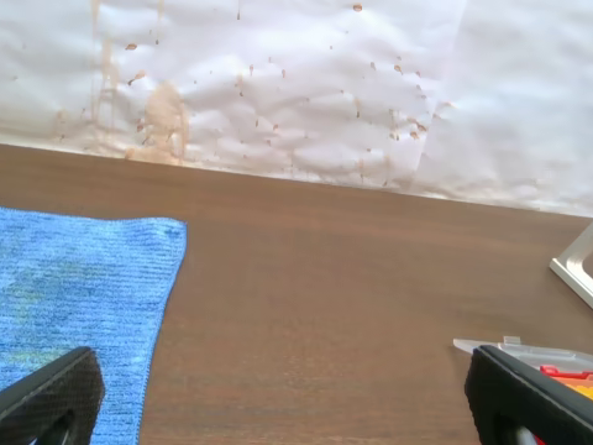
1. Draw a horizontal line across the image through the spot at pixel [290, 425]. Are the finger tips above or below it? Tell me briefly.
In the image, the finger tips are above the spot at pixel [290, 425].
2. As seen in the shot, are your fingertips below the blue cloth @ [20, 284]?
Yes.
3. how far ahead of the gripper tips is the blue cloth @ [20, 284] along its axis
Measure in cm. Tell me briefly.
Roughly 19.0 centimetres.
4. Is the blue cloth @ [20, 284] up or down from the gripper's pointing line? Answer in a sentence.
Move the gripper down.
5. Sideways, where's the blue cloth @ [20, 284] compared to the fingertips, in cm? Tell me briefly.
Estimate: 22.5 centimetres left.
